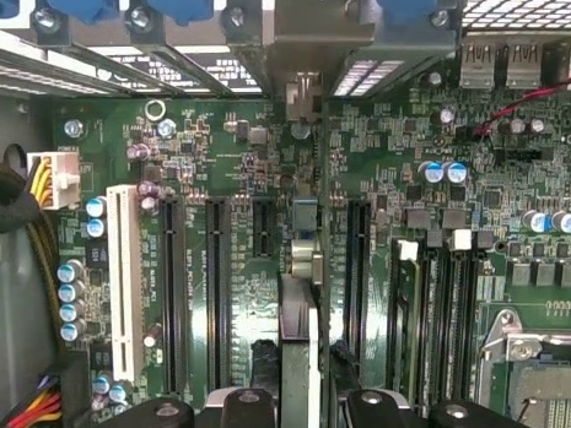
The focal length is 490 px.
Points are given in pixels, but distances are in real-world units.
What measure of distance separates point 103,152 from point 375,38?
151 mm

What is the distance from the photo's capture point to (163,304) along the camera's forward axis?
0.218 metres

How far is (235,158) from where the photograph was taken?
211 mm

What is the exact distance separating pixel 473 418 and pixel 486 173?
0.135 m

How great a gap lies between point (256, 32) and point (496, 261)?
16.1 centimetres

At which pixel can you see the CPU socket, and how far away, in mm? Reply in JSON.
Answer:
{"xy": [567, 388], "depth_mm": 218}

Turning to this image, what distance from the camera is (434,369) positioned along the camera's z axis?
0.718 ft

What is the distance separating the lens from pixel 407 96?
20.5 cm

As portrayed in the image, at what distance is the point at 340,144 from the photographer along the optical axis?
20.9cm

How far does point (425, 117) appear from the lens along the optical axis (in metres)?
0.206

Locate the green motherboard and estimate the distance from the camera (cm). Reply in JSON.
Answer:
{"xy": [475, 177], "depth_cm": 20.8}

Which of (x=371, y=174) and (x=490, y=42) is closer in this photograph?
(x=490, y=42)

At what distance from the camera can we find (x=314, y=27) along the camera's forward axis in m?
0.099

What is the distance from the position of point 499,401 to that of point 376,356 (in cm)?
6.0

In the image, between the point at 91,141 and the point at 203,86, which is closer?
the point at 203,86

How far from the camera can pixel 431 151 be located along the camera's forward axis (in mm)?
208

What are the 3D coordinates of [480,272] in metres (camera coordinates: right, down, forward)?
(0.086, 0.026, 0.214)

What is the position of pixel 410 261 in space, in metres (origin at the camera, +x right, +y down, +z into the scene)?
(0.051, 0.020, 0.199)

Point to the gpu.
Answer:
(296, 324)

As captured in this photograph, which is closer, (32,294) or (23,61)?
(23,61)
